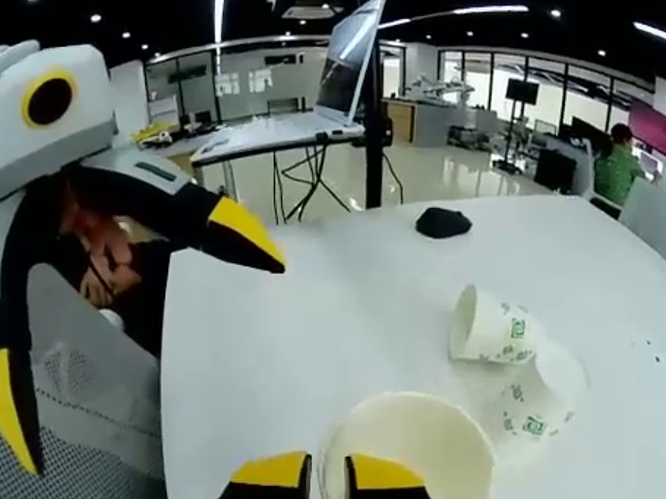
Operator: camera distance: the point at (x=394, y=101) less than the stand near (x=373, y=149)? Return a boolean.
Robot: False
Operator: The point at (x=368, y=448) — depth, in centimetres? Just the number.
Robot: 11.0
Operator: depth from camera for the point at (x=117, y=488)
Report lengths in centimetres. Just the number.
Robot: 13.7
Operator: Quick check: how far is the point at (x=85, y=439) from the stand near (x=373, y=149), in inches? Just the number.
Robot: 25.2
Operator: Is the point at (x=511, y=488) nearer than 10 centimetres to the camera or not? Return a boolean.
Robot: False
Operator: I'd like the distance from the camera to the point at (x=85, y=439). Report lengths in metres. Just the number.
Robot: 0.142
